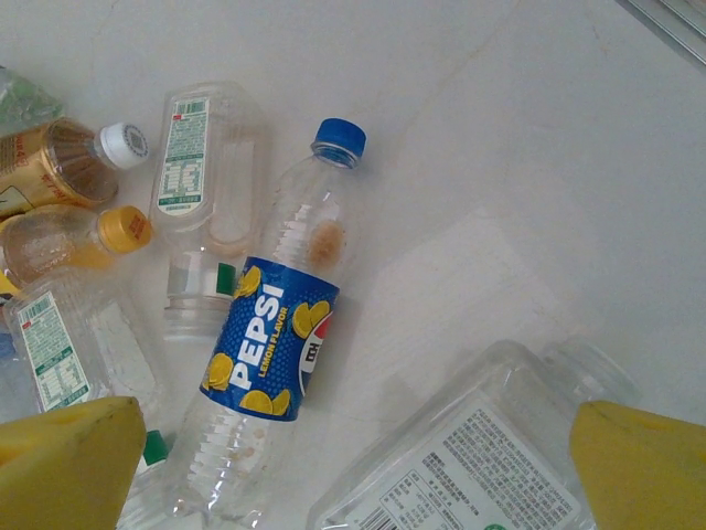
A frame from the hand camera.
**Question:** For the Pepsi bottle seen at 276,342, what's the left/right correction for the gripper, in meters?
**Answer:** 0.04 left

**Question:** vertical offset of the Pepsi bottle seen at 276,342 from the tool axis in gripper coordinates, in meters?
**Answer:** 0.06 down

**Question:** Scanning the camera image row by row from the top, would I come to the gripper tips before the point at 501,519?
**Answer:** yes

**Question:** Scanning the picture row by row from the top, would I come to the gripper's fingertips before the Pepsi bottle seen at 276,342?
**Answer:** no

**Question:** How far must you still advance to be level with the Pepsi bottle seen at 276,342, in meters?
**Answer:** 0.11

